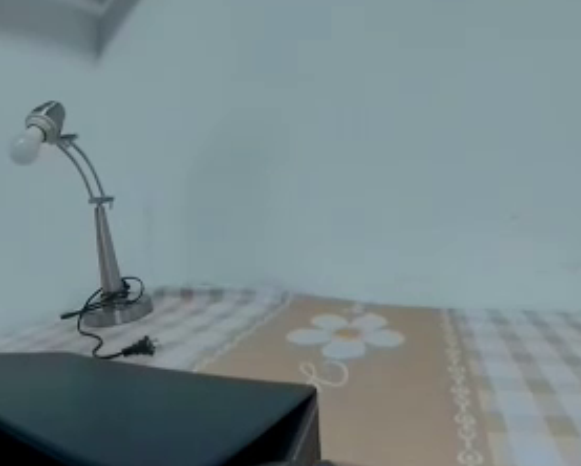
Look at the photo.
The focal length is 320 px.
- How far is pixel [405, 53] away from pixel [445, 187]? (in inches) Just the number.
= 10.6
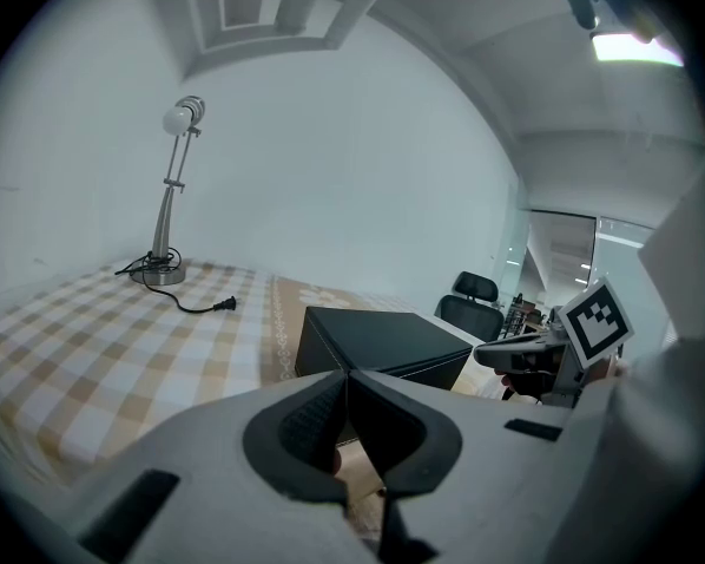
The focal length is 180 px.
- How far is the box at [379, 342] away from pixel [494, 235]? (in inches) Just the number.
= 72.2
